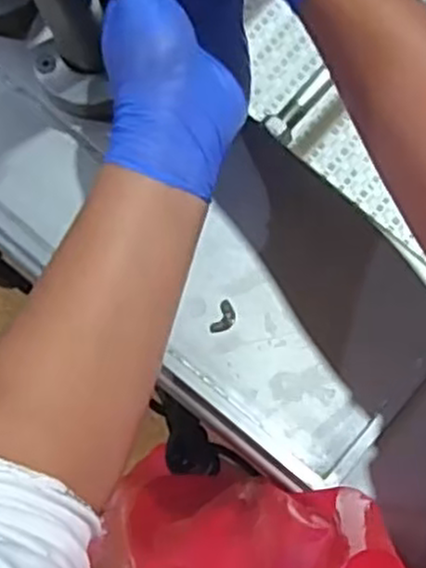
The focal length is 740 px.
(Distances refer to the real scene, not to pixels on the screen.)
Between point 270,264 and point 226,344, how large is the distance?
6.5cm

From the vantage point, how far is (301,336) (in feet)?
1.680

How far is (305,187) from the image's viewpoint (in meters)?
0.541

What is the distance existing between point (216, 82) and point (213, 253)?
0.122 m

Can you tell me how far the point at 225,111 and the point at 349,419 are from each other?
8.28 inches

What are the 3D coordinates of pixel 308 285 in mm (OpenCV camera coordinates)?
(68, 2, 522)

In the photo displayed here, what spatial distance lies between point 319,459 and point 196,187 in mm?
193

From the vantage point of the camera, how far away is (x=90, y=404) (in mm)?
411

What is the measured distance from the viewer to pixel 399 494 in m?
0.480

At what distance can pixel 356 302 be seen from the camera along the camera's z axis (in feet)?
1.688

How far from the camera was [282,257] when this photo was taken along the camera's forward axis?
0.528 meters

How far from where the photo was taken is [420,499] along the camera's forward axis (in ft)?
1.568

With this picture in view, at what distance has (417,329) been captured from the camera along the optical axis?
1.633ft

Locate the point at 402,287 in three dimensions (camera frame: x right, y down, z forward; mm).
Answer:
(132, 2, 509)

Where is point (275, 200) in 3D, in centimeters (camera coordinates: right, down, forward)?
(4.5, -5.6, 53.6)

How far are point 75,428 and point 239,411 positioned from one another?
131 millimetres

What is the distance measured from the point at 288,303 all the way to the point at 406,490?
0.154m

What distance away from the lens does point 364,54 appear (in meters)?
0.387
